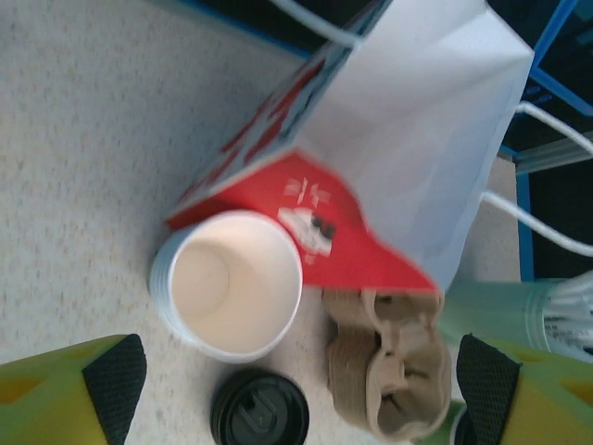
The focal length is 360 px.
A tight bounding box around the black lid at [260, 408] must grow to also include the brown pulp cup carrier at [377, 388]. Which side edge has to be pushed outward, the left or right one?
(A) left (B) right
(B) right
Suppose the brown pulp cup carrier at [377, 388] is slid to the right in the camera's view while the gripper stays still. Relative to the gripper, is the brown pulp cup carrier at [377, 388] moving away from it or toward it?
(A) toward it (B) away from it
(B) away from it
